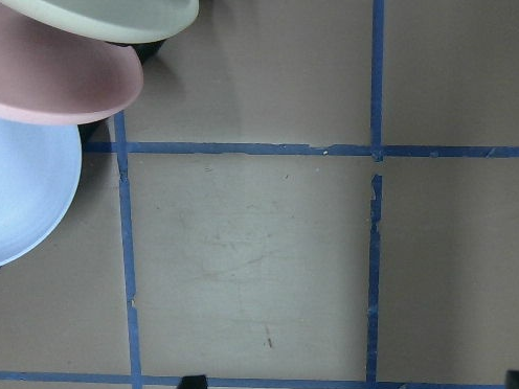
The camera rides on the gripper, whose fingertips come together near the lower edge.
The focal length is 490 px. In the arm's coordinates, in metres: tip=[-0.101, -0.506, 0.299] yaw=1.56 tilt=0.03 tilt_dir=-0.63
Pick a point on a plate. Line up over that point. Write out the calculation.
Plate: pixel (127, 0)
Spot straight below the gripper: (336, 225)
Error right in the picture ≈ -0.136 m
Error up in the picture ≈ 0.175 m
Picture right, in the arm's axes = (cos(yaw), sin(yaw)) = (cos(1.56), sin(1.56)) = (0.011, 1.000)
Picture up, in the arm's axes = (-sin(yaw), cos(yaw)) = (-1.000, 0.011)
Move = error right * picture right + error up * picture up = -0.136 * (0.011, 1.000) + 0.175 * (-1.000, 0.011) = (-0.176, -0.134) m
Target = tip + move = (-0.101, -0.506) + (-0.176, -0.134) = (-0.277, -0.640) m
Distance to move = sqrt((-0.176)^2 + (-0.134)^2) = 0.221 m
Lined up to begin with (within 0.02 m)? 0.221 >= 0.02, so no
